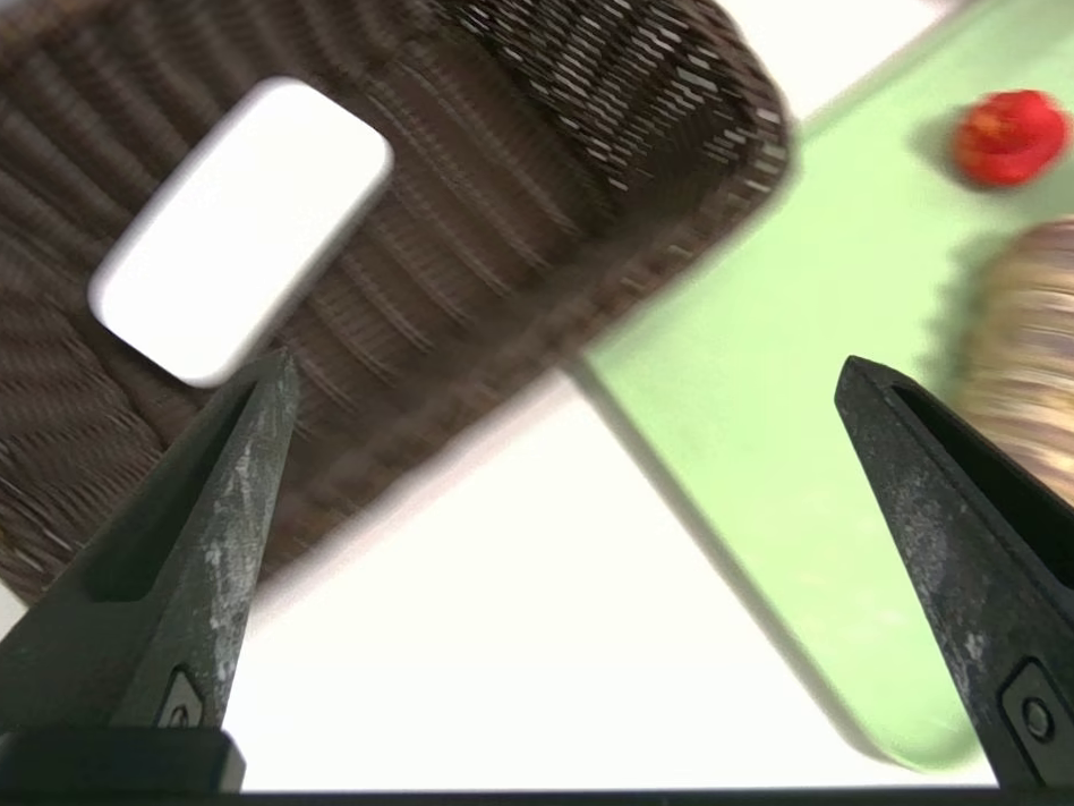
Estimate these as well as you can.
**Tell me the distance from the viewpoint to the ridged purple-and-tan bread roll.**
~310 mm

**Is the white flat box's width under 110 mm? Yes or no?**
yes

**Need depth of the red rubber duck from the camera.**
~332 mm

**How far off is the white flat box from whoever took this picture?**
~298 mm

